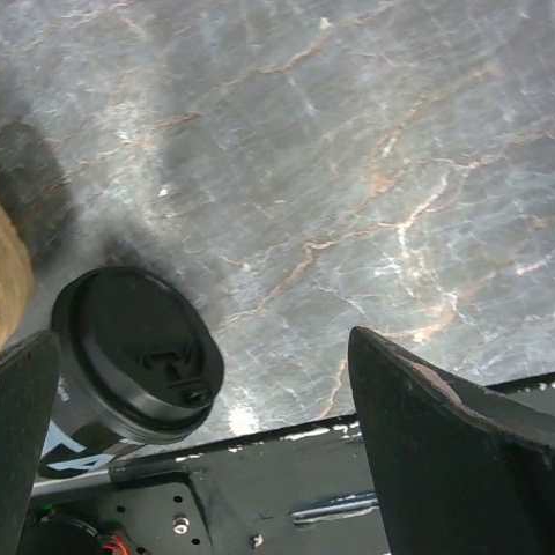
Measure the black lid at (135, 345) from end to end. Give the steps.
Actual span ~ 8.3 cm
Opposite edges: (63, 289), (211, 404)
Span in the image = sqrt((211 - 63)**2 + (404 - 289)**2) = 187 px
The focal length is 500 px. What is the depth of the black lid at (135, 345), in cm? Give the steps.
Depth = focal length * actual span / span in the image = 500 * 8.3 / 187 = 22.2 cm
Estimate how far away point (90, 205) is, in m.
0.258
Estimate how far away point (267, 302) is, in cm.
27.5
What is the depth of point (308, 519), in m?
0.332
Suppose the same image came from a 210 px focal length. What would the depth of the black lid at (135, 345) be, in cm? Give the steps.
Depth = focal length * actual span / span in the image = 210 * 8.3 / 187 = 9.3 cm
